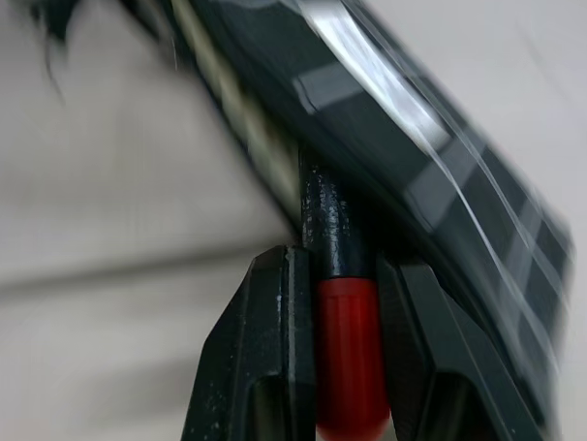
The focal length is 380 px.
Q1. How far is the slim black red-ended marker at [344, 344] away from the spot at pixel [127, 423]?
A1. about 7 cm

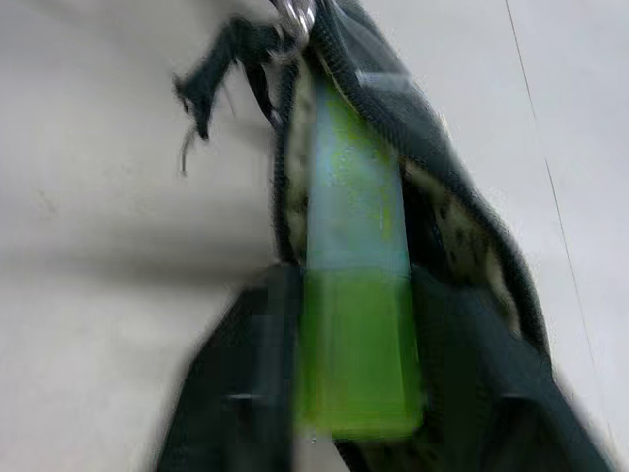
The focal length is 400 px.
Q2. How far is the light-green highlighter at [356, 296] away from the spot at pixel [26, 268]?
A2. about 10 cm

